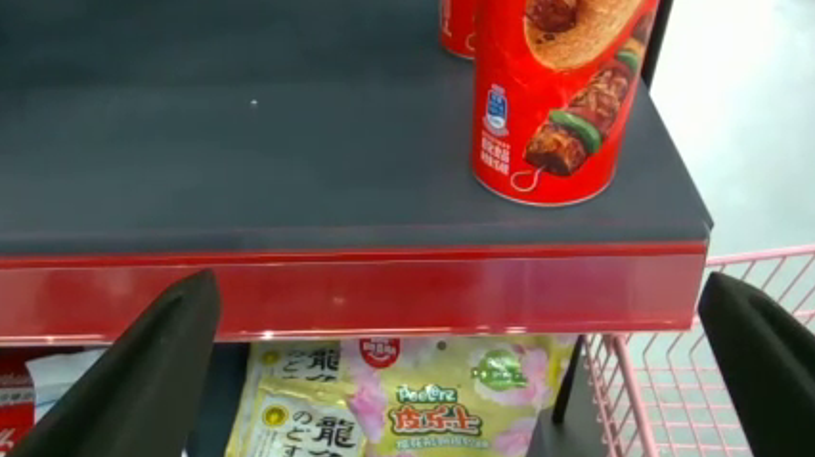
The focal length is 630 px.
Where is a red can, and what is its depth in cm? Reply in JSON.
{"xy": [567, 27], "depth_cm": 22.1}
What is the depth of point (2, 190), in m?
0.294
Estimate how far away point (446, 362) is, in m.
0.511
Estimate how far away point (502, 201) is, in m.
0.278
